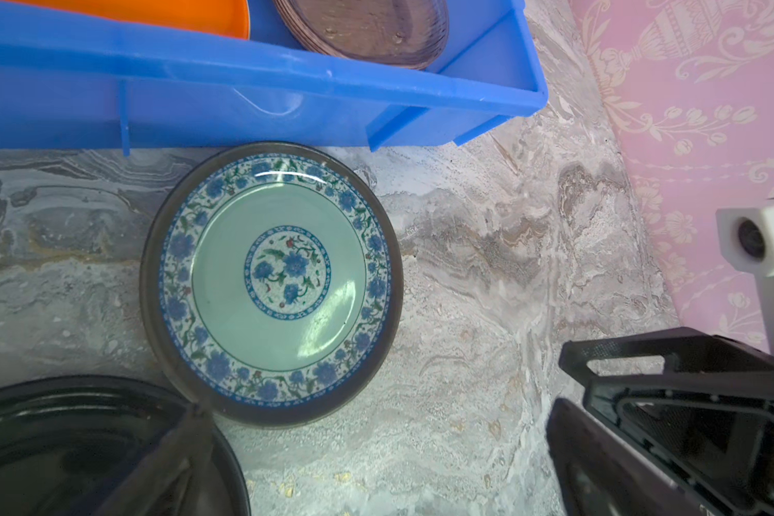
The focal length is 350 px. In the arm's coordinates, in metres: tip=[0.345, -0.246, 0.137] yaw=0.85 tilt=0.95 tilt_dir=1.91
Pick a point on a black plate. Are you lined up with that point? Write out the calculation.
Black plate: pixel (23, 451)
Going straight down, the gripper lands at: (257, 381)
Gap right in the image ~ -0.087 m
Gap up in the image ~ -0.018 m
Image right, in the arm's axes = (cos(yaw), sin(yaw)) = (cos(0.85), sin(0.85)) = (0.660, 0.751)
Image up, in the arm's axes = (-sin(yaw), cos(yaw)) = (-0.751, 0.660)
Move = gap right * image right + gap up * image up = -0.087 * (0.660, 0.751) + (-0.018) * (-0.751, 0.660) = (-0.044, -0.077) m
New position = tip + move = (0.345, -0.246) + (-0.044, -0.077) = (0.301, -0.323) m
Distance to move = sqrt((-0.044)**2 + (-0.077)**2) = 0.089 m
Lined up (within 0.02 m)? 0.089 >= 0.02, so no
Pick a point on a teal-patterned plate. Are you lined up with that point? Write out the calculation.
Teal-patterned plate: pixel (272, 280)
Going straight down, the gripper lands at: (257, 381)
Gap right in the image ~ 0.005 m
Gap up in the image ~ 0.052 m
Image right, in the arm's axes = (cos(yaw), sin(yaw)) = (cos(0.85), sin(0.85)) = (0.660, 0.751)
Image up, in the arm's axes = (-sin(yaw), cos(yaw)) = (-0.751, 0.660)
Move = gap right * image right + gap up * image up = 0.005 * (0.660, 0.751) + 0.052 * (-0.751, 0.660) = (-0.036, 0.038) m
New position = tip + move = (0.345, -0.246) + (-0.036, 0.038) = (0.309, -0.208) m
Distance to move = sqrt((-0.036)**2 + 0.038**2) = 0.052 m
Lined up (within 0.02 m)? 0.052 >= 0.02, so no
